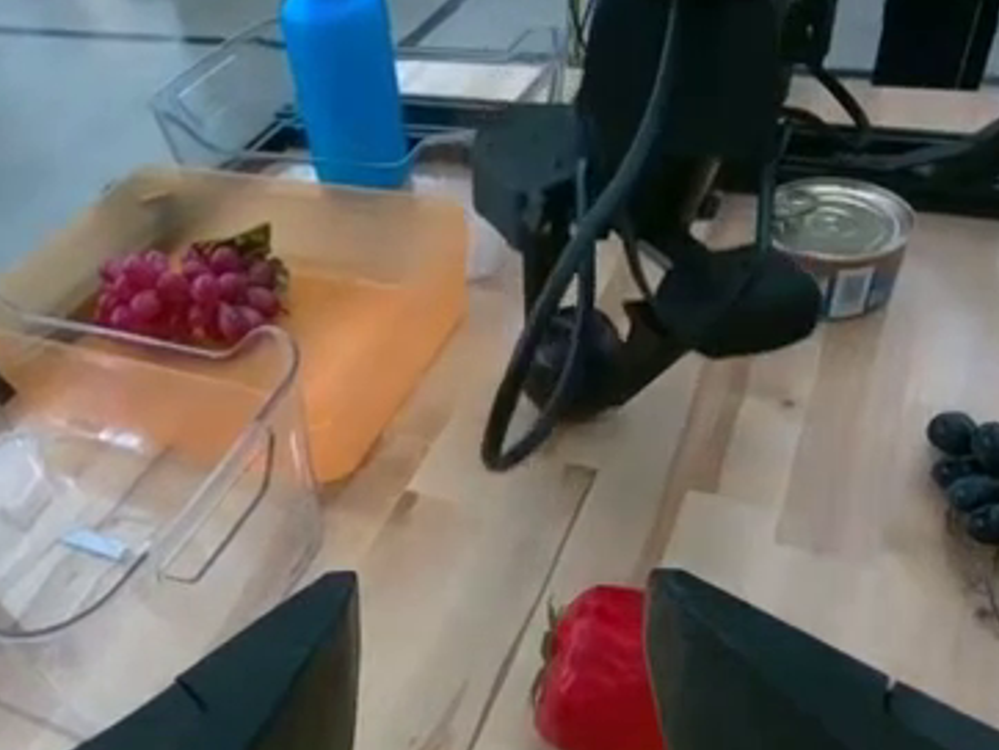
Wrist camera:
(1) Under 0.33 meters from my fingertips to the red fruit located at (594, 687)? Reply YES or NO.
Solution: YES.
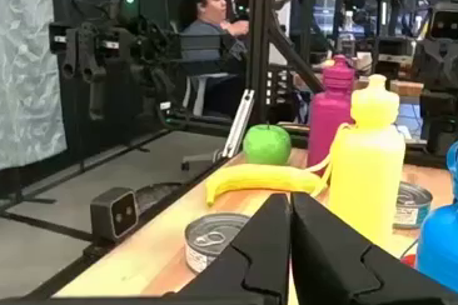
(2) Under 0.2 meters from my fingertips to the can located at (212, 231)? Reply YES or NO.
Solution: NO.
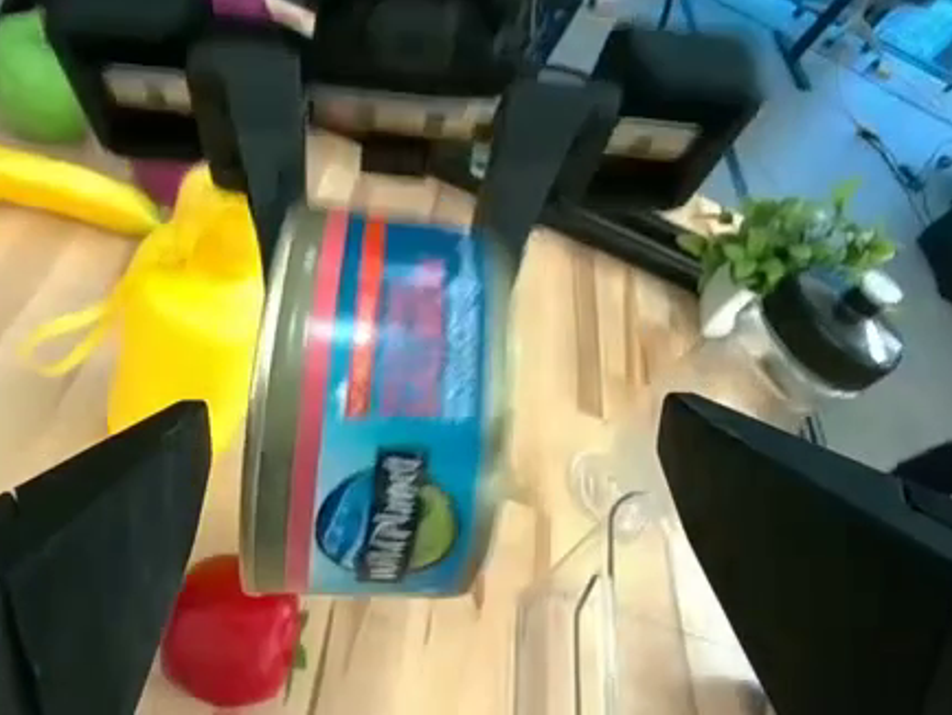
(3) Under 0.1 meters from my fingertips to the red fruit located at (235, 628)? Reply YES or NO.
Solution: NO.
